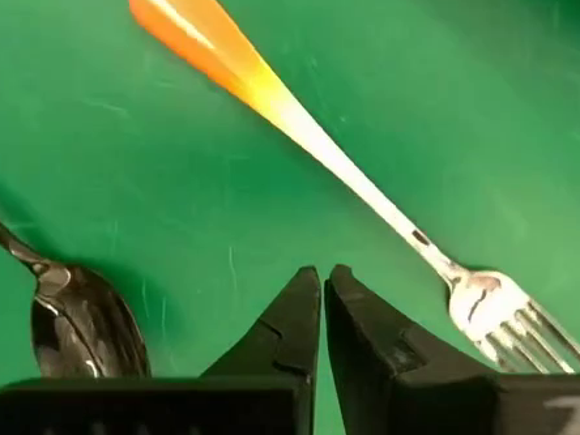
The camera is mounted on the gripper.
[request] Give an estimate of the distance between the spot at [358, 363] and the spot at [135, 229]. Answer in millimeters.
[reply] 102
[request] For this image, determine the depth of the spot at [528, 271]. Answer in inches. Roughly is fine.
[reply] 6
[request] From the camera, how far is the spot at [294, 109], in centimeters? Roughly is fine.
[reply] 13
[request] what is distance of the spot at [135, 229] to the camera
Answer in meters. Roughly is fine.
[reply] 0.15
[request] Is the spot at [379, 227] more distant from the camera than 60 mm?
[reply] Yep
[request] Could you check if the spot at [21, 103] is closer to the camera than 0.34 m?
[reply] Yep
